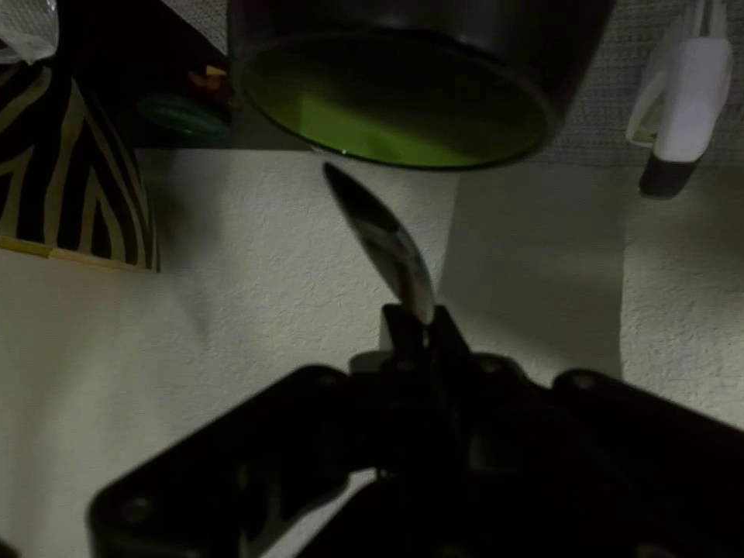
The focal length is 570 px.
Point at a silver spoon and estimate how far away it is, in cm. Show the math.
Location: (380, 231)
Endpoints: (365, 251), (404, 227)
Size in pixels = √((404 - 365)² + (251 - 227)²) = 46 px
Actual size ≈ 1.3 cm
Depth = focal length · actual size / size in pixels = 570 · 1.3 / 46 = 16.1 cm
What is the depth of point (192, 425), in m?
0.61
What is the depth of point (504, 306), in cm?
46.9
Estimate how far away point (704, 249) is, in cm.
40.6
